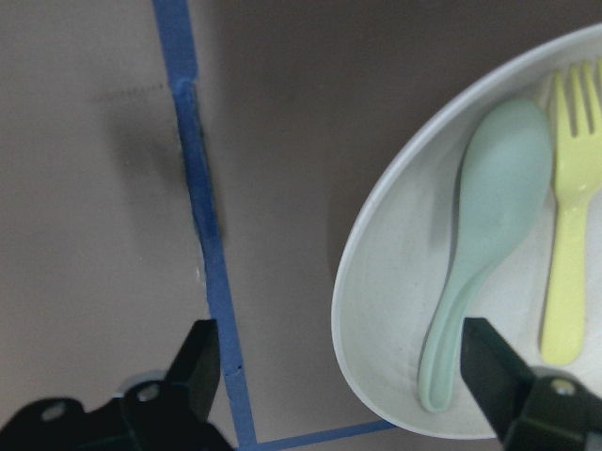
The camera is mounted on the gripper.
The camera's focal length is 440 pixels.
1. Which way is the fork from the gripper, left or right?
Right
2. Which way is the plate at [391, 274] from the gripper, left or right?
Right
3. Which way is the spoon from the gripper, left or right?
Right
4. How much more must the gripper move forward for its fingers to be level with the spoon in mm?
13 mm
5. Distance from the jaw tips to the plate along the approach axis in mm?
40 mm
